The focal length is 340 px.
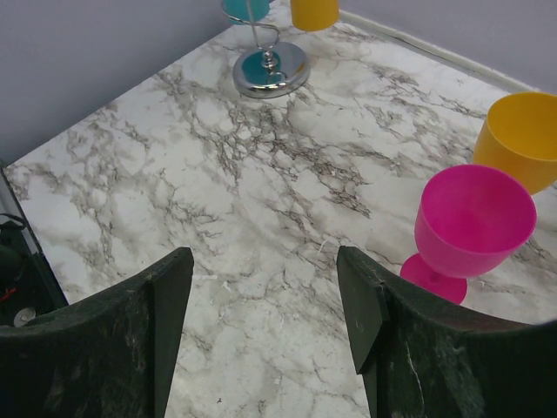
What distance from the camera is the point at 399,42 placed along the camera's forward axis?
25.69 inches

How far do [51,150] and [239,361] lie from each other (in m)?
0.540

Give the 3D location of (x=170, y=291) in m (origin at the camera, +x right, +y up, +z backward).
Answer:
(-0.038, -0.027, -0.117)

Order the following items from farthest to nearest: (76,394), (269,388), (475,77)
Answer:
1. (475,77)
2. (269,388)
3. (76,394)

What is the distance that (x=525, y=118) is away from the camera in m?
0.326

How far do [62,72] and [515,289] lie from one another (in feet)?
2.642

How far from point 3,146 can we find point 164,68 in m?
0.346

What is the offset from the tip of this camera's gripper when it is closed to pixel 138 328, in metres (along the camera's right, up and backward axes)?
(-0.030, -0.013, 0.059)

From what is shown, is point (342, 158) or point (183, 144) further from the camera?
point (183, 144)

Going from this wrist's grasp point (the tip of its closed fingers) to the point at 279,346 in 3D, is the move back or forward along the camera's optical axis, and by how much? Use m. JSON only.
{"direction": "forward", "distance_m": 0.243}

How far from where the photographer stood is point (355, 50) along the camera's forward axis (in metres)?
0.656

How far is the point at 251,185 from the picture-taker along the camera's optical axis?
1.711 ft

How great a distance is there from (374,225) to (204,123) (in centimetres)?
35.2

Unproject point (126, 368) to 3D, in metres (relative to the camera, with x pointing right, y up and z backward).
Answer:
(-0.037, -0.038, -0.082)

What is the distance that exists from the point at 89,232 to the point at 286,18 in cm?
59.6

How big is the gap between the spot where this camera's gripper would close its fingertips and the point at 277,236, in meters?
0.319

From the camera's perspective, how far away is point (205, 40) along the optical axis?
792 millimetres

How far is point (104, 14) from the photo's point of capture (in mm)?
630

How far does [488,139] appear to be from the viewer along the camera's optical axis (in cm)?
30.9

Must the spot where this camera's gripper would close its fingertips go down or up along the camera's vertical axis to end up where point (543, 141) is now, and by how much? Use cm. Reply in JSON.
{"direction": "up", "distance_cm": 8.5}

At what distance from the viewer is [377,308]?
0.304 feet

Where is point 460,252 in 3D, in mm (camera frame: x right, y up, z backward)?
(136, -32, -256)

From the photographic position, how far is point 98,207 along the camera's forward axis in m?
0.545

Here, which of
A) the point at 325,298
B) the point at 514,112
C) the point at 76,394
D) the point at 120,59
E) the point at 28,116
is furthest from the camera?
the point at 120,59

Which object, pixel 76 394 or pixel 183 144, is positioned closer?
pixel 76 394

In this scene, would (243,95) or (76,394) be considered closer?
(76,394)
